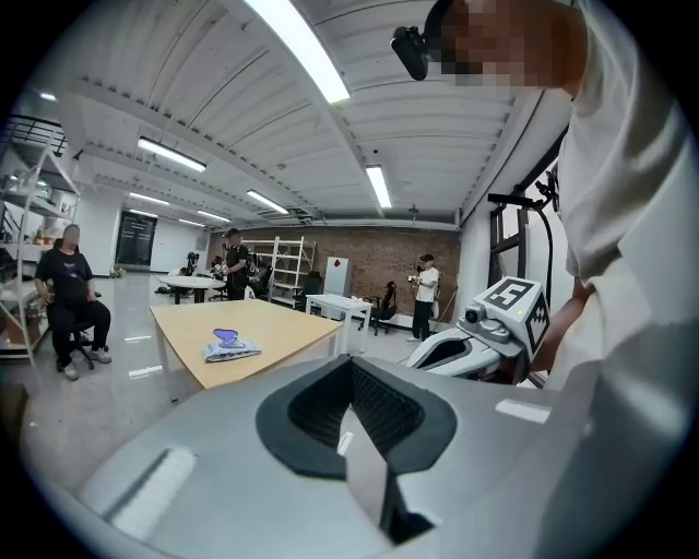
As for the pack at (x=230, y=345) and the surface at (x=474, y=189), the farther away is the surface at (x=474, y=189).
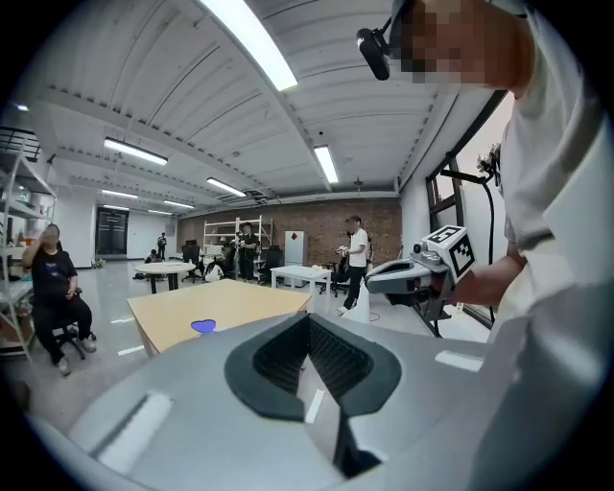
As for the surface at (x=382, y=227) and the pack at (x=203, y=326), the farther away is the surface at (x=382, y=227).
